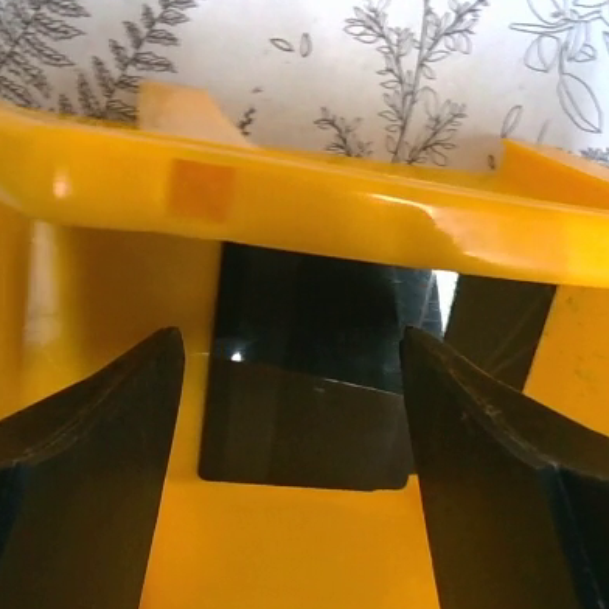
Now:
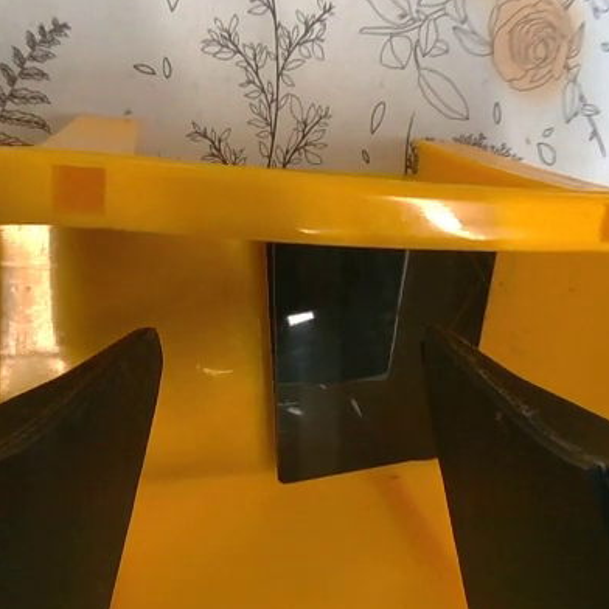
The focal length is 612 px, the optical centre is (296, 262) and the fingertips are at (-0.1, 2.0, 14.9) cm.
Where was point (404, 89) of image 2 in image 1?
[543, 94]
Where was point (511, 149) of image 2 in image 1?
out of view
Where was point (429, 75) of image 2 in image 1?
[570, 81]
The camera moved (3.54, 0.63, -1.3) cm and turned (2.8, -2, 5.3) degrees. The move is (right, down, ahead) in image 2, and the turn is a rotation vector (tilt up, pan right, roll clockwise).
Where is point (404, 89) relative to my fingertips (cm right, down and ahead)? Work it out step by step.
Same point in image 1: (543, 94)
Lens distortion: small
Without the rotation = (543, 94) rotated by (-2.8, 2, -5.3) degrees = (549, 101)
Disparity in x = 549 - 404 = 145 px
Pixels from centre = 549 - 296 = 253 px
Depth = (focal length * move right - pixels from centre * move ahead) / disparity = (612 * 3.54 - 253 * (-1.3)) / 145 = (2166.48 - (-328.9)) / 145 = 2495.38 / 145 = 17.2 cm
Right of the camera = (x - centre x) * depth / focal length = (404 - 296) * 17.2 / 612 = 3.0 cm
Down from the camera = (y - centre y) * depth / focal length = (89 - 262) * 17.2 / 612 = -4.9 cm
Offset = (right, down, depth) - fingertips = (3.0, -4.9, 17.2) - (-0.1, 2.0, 14.9) = (3.1, -6.9, 2.3) cm
Would the fingertips close on that exact spot? no
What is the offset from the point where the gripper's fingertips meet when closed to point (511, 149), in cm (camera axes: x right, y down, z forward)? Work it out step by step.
Same point in image 1: out of view, so can't triangulate
Estimated depth ≈ 18.4 cm
Right of the camera = (x - centre x) * depth / focal length = (511 - 296) * 18.4 / 612 = 6.5 cm
Down from the camera = (y - centre y) * depth / focal length = (149 - 262) * 18.4 / 612 = -3.4 cm
Offset = (right, down, depth) - fingertips = (6.5, -3.4, 18.4) - (-0.1, 2.0, 14.9) = (6.6, -5.4, 3.5) cm
Would the fingertips close on that exact spot? no
